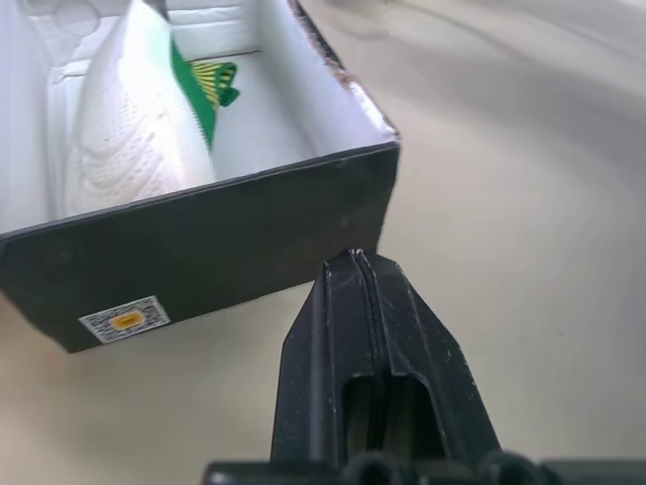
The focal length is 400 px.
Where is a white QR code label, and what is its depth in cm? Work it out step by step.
Location: (131, 318)
Endpoints: (91, 331), (162, 309)
Size in the image = sqrt((162 - 91)**2 + (331 - 309)**2) = 74 px
Actual size ~ 2.5 cm
Distance = focal length * actual size / size in the image = 400 * 2.5 / 74 = 13.5 cm
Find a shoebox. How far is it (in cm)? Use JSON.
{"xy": [220, 234], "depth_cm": 13.0}
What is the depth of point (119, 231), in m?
0.111
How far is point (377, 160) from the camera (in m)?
0.128
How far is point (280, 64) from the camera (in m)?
0.223
